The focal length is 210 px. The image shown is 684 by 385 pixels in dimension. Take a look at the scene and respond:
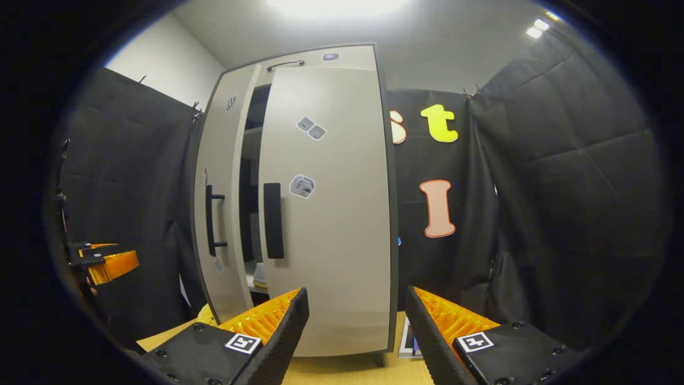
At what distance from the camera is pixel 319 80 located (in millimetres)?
392

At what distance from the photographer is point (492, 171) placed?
87.1 cm

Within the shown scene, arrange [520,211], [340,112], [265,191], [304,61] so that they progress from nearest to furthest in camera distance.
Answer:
[265,191], [340,112], [304,61], [520,211]

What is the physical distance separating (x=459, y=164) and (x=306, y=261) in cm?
100.6

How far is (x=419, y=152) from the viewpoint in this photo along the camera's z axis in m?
1.021

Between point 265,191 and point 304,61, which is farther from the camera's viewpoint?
point 304,61

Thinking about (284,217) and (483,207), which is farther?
(483,207)

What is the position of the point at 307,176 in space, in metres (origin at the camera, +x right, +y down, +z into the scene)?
(-0.062, -0.033, 0.361)

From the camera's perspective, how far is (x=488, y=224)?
33.91 inches

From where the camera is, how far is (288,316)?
0.319 feet

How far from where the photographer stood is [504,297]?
0.641 metres

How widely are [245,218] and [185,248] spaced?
1.151 ft

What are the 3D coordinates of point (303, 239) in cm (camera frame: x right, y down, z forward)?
(-6.9, 9.2, 34.6)

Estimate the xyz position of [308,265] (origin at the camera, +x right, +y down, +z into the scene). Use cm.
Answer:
(-6.2, 14.7, 34.3)

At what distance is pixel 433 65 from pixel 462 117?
1.708 ft

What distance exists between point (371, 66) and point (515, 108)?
68.8cm

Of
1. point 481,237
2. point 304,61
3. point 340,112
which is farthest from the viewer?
point 481,237

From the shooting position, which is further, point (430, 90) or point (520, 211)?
point (430, 90)

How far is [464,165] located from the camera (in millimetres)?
977

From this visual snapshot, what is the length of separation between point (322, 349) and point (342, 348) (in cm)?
4.8

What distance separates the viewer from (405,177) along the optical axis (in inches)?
39.83

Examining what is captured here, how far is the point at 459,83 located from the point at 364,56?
1008mm

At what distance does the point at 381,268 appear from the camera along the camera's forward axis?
0.371 metres
